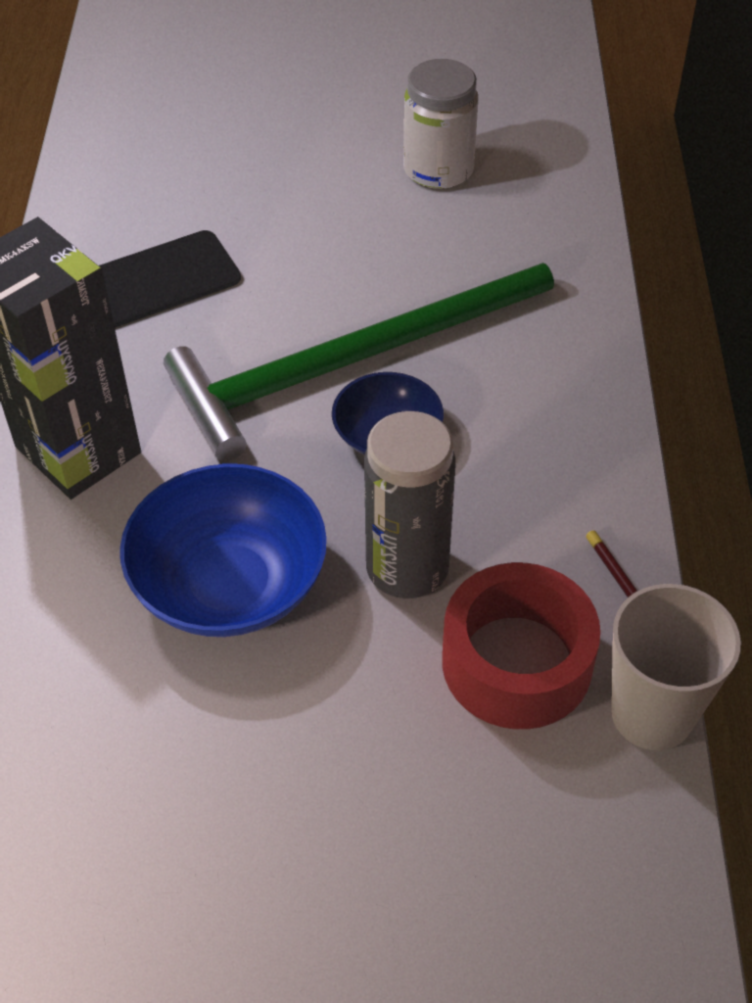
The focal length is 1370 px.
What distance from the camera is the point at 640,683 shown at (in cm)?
85.4

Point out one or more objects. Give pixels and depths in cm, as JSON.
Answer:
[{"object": "jar", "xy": [408, 503], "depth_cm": 91.0}, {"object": "box", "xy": [61, 361], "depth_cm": 96.3}]

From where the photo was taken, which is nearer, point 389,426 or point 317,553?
point 389,426

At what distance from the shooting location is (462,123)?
1.23 meters

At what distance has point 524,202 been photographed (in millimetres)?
1277

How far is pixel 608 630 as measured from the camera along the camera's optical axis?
3.238 ft

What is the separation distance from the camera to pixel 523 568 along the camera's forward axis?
0.96 meters

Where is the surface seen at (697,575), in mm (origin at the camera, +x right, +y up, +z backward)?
(459, -106, -1962)

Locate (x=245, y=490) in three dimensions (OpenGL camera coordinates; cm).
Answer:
(-9.8, 0.8, -103.3)

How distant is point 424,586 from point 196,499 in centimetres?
18.6

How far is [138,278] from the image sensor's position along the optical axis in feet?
3.95

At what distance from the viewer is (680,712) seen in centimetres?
87.2

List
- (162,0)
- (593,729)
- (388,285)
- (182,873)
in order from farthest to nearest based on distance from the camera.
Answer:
(162,0) → (388,285) → (593,729) → (182,873)

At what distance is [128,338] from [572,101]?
1.716ft

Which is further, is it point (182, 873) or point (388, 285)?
point (388, 285)

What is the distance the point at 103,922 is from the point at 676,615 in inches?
16.37

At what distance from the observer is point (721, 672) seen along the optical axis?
0.88m

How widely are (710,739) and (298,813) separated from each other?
1030 millimetres
